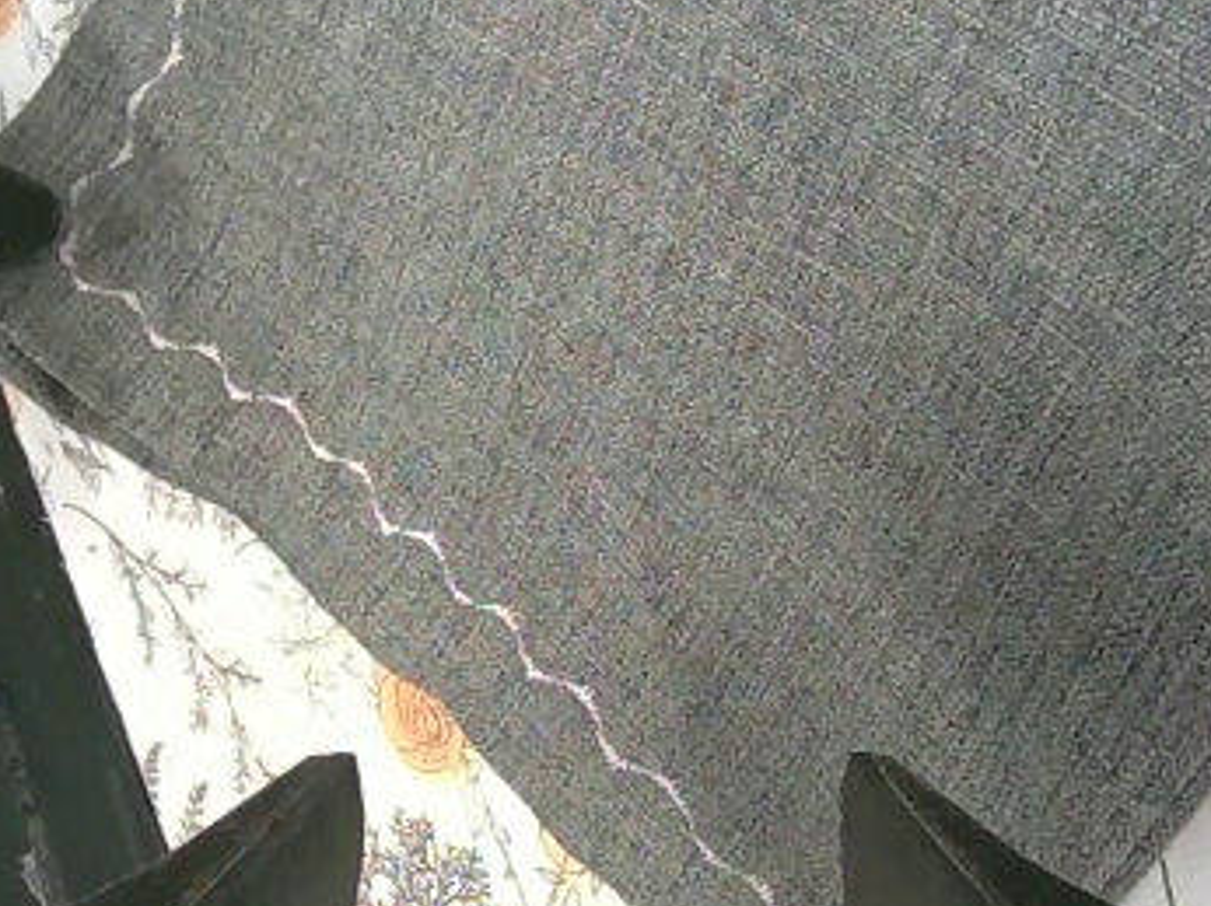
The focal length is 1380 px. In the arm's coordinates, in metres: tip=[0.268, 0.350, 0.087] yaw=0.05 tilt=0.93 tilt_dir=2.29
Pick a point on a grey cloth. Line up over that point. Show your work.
Grey cloth: at (915, 243)
Where the gripper would land: (879, 682)
Offset right in the image ≈ 0.002 m
Offset up in the image ≈ 0.061 m
Image right, in the arm's axes = (cos(yaw), sin(yaw)) = (cos(0.05), sin(0.05)) = (0.999, 0.050)
Image up, in the arm's axes = (-sin(yaw), cos(yaw)) = (-0.050, 0.999)
Move = offset right · image right + offset up · image up = 0.002 · (0.999, 0.050) + 0.061 · (-0.050, 0.999) = (-0.001, 0.061) m
New position = tip + move = (0.268, 0.350) + (-0.001, 0.061) = (0.267, 0.411) m
Distance to move = √((-0.001)² + 0.061²) = 0.061 m
Lined up already (within 0.02 m)? 0.061 ≥ 0.02, so no
